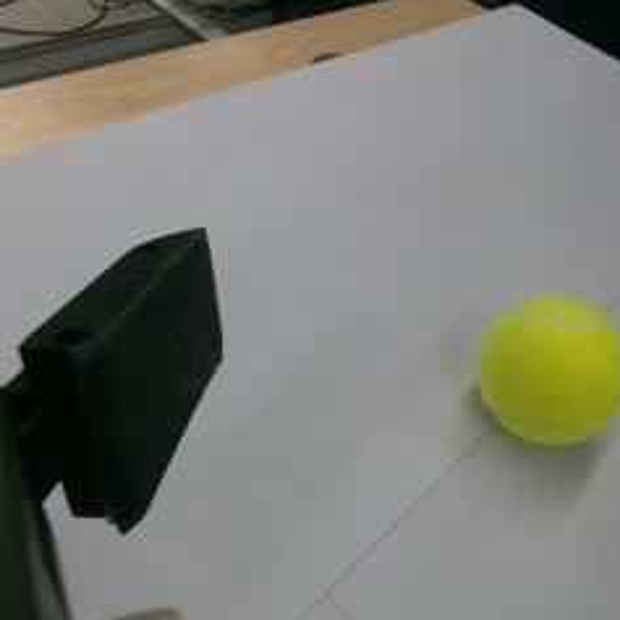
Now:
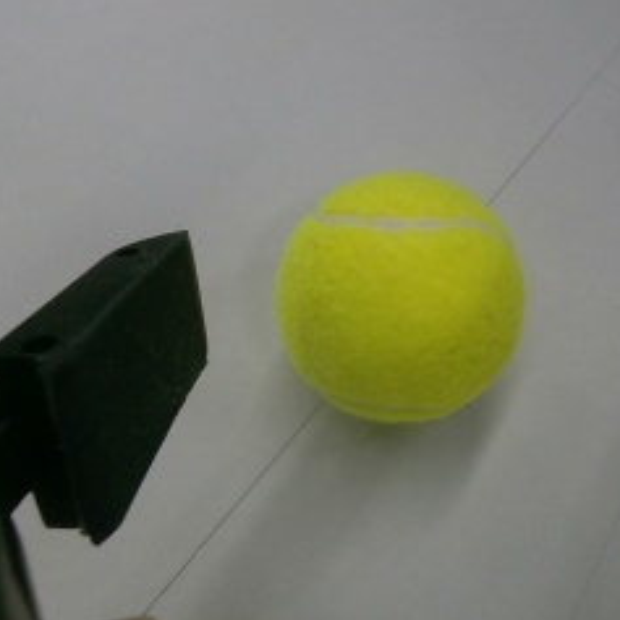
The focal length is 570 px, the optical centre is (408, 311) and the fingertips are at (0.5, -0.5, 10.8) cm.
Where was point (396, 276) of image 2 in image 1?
[567, 347]
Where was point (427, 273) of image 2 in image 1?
[584, 347]
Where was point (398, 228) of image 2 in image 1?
[567, 324]
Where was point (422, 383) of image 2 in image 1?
[574, 410]
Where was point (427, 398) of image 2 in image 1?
[575, 422]
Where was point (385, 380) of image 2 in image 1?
[554, 406]
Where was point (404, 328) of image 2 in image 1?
[570, 376]
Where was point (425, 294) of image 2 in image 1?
[582, 358]
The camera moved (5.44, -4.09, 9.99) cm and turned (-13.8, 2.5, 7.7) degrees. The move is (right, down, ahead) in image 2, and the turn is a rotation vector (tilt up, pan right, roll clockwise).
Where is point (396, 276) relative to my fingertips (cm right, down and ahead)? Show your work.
In image 1: (567, 347)
Lens distortion: small
Corrected for the turn = (567, 347) rotated by (13.8, -2.5, -7.7) degrees = (537, 189)
Shift in x = 537 - 396 = 141 px
Pixels from centre = 537 - 408 = 129 px
Depth = (focal length · move right - pixels from centre · move ahead) / shift = (570 · 5.44 - 129 · 9.99) / 141 = (3100.8 - 1288.71) / 141 = 1812.09 / 141 = 12.9 cm
Right of the camera = (x - centre x) · depth / focal length = (396 - 408) · 12.9 / 570 = -0.3 cm
Down from the camera = (y - centre y) · depth / focal length = (276 - 311) · 12.9 / 570 = -0.8 cm
Offset = (right, down, depth) - fingertips = (-0.3, -0.8, 12.9) - (0.5, -0.5, 10.8) = (-0.8, -0.3, 2.1) cm
Would the fingertips close on that exact spot? no
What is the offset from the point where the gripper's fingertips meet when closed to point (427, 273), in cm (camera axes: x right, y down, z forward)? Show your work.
In image 1: (584, 347)
Lens distortion: small
Corrected for the turn = (584, 347) rotated by (13.8, -2.5, -7.7) degrees = (554, 187)
Shift in x = 554 - 427 = 127 px
Pixels from centre = 554 - 408 = 146 px
Depth = (focal length · move right - pixels from centre · move ahead) / shift = (570 · 5.44 - 146 · 9.99) / 127 = (3100.8 - 1458.54) / 127 = 1642.26 / 127 = 12.9 cm
Right of the camera = (x - centre x) · depth / focal length = (427 - 408) · 12.9 / 570 = 0.4 cm
Down from the camera = (y - centre y) · depth / focal length = (273 - 311) · 12.9 / 570 = -0.9 cm
Offset = (right, down, depth) - fingertips = (0.4, -0.9, 12.9) - (0.5, -0.5, 10.8) = (-0.1, -0.4, 2.1) cm
Would the fingertips close on that exact spot? no
